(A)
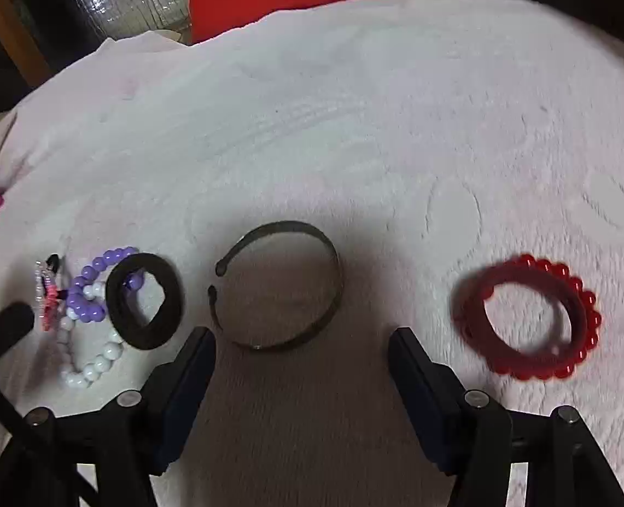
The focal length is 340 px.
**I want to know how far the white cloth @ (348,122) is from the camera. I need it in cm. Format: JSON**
{"estimate_cm": 20}

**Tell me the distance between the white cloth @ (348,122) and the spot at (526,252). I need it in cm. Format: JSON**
{"estimate_cm": 13}

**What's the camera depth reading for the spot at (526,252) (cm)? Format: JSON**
{"estimate_cm": 13}

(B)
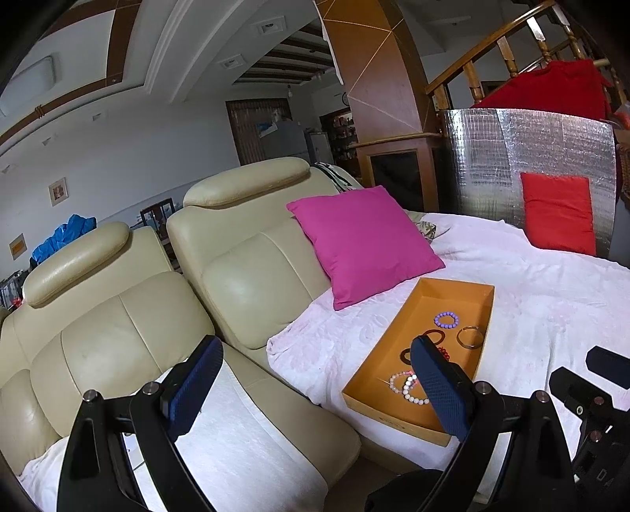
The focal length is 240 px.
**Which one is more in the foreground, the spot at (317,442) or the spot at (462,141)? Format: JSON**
{"estimate": "spot at (317,442)"}

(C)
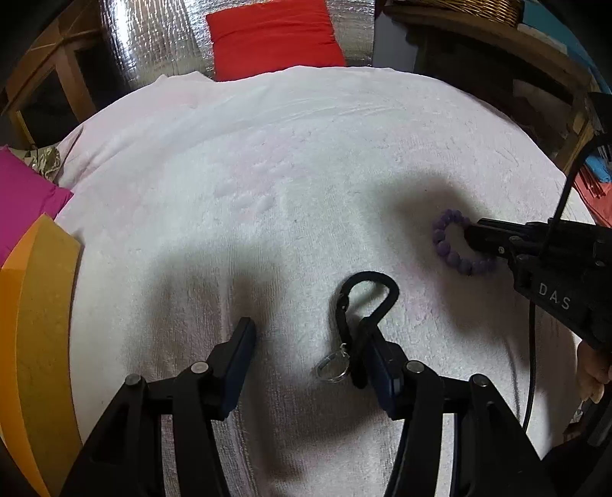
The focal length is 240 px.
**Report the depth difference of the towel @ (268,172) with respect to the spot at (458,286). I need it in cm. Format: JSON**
{"estimate_cm": 6}

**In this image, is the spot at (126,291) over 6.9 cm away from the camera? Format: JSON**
{"estimate": true}

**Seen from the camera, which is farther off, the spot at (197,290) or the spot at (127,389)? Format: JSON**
{"estimate": "spot at (197,290)"}

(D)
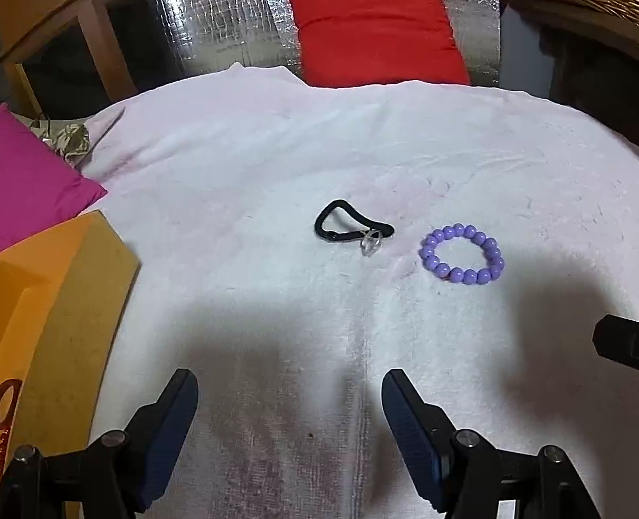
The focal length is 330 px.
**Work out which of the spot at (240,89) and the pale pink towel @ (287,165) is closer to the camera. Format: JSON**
{"estimate": "pale pink towel @ (287,165)"}

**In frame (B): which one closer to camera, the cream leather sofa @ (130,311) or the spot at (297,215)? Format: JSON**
{"estimate": "cream leather sofa @ (130,311)"}

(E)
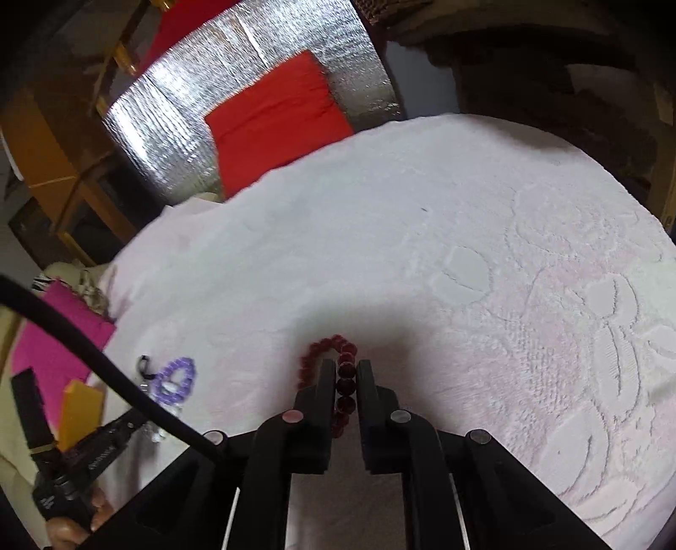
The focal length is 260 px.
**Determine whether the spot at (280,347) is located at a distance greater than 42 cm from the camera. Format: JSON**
{"estimate": false}

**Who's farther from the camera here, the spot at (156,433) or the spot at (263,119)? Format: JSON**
{"estimate": "spot at (263,119)"}

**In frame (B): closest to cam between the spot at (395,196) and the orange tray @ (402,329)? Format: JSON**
{"estimate": "orange tray @ (402,329)"}

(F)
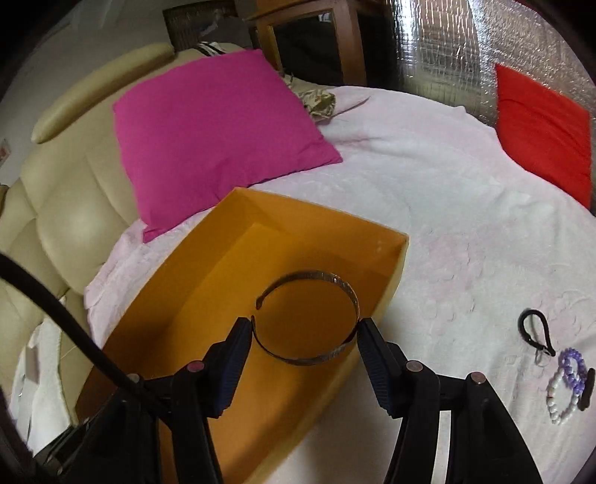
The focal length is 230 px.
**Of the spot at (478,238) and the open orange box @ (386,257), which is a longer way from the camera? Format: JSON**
{"estimate": "spot at (478,238)"}

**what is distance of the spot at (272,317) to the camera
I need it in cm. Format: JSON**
{"estimate_cm": 21}

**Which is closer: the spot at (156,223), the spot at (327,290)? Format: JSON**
{"estimate": "spot at (327,290)"}

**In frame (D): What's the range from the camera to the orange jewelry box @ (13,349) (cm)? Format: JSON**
{"estimate_cm": 20}

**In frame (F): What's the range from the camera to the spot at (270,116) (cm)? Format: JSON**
{"estimate_cm": 34}

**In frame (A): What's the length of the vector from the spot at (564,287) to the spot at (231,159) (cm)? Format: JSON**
{"estimate_cm": 20}

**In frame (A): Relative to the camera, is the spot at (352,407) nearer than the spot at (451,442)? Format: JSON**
{"estimate": false}

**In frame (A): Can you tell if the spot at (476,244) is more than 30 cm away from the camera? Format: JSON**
{"estimate": false}

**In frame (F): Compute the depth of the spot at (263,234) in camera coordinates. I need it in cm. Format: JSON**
{"estimate_cm": 28}

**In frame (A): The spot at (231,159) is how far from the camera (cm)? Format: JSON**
{"estimate_cm": 21}

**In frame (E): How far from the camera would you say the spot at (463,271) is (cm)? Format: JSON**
{"estimate_cm": 17}

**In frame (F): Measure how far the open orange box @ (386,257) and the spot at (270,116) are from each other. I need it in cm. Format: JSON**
{"estimate_cm": 32}

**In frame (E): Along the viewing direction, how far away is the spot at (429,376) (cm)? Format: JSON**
{"estimate_cm": 14}

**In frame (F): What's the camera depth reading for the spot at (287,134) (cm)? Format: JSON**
{"estimate_cm": 35}

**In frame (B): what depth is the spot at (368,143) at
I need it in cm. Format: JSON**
{"estimate_cm": 110}

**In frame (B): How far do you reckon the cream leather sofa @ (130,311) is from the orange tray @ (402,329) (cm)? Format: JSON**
{"estimate_cm": 73}

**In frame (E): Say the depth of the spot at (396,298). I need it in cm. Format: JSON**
{"estimate_cm": 18}

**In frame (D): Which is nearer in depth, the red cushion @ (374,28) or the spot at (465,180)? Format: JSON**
{"estimate": "spot at (465,180)"}

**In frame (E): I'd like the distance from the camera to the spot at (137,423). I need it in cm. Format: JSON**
{"estimate_cm": 17}

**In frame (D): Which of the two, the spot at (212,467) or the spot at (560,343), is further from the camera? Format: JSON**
{"estimate": "spot at (560,343)"}

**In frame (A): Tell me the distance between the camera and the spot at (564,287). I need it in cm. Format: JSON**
{"estimate_cm": 11}

